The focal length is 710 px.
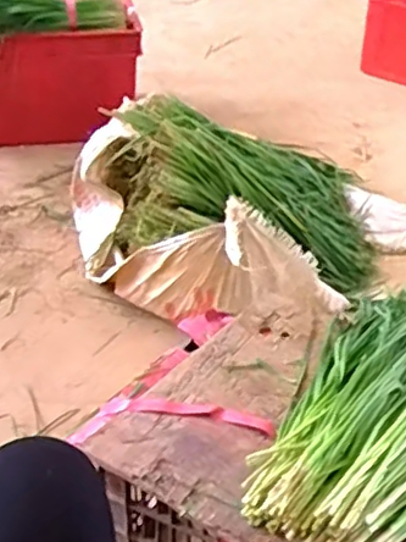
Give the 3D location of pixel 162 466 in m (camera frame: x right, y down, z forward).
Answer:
(-0.045, 0.216, 0.759)

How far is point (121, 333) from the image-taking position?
1.447m

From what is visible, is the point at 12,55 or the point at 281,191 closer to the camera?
the point at 281,191

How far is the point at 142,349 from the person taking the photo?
138.2cm

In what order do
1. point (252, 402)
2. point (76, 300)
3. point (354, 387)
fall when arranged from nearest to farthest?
point (354, 387)
point (252, 402)
point (76, 300)

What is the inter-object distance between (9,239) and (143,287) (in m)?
0.497

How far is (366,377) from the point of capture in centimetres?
77.1

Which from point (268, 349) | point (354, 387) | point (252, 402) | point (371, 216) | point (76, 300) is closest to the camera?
point (354, 387)

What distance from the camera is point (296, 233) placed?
153.2cm

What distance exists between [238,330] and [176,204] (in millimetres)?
546

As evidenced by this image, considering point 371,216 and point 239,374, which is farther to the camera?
point 371,216

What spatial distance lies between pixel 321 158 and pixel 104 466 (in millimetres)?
1309

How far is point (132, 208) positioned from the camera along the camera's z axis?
60.12 inches

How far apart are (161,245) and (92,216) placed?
413 mm

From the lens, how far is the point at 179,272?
135.5 cm

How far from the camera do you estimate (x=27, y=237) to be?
1762mm

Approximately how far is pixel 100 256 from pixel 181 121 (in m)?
0.340

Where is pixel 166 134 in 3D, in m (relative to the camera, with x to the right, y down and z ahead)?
(-0.073, -0.264, 1.437)

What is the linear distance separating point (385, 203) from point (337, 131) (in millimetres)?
433

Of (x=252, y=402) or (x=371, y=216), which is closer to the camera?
(x=252, y=402)

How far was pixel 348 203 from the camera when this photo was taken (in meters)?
1.827

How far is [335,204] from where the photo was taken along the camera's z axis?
179.7 cm

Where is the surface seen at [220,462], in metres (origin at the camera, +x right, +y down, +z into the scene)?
(0.019, 0.212, 0.765)
